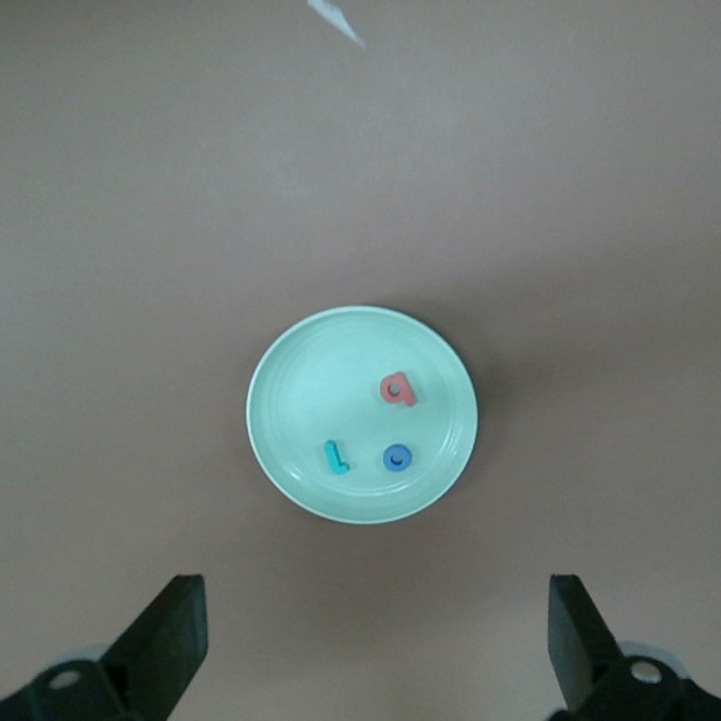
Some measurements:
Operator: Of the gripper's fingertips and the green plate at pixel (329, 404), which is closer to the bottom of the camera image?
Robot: the gripper's fingertips
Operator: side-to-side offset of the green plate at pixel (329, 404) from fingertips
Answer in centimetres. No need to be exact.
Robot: 7 centimetres left
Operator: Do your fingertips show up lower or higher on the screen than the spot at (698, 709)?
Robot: higher
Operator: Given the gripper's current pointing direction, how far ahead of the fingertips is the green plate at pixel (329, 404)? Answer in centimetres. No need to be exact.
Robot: 36 centimetres
